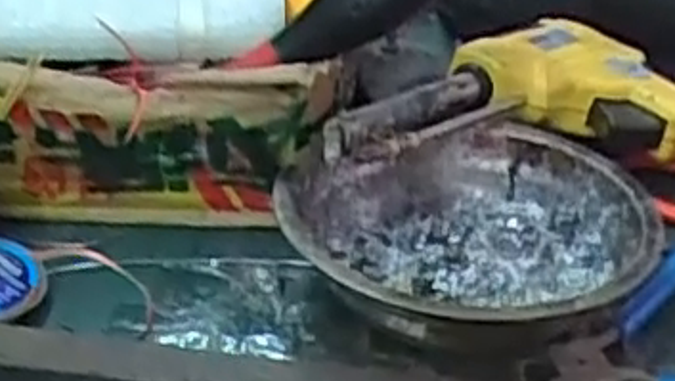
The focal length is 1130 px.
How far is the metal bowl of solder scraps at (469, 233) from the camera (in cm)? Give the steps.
Edges: (302, 255), (660, 215)
Physical size ~ 12.7 cm
Apparent size = sqrt((660 - 302)**2 + (255 - 215)**2) = 360 px
Depth = focal length * physical size / apparent size = 1130 * 12.7 / 360 = 39.9 cm
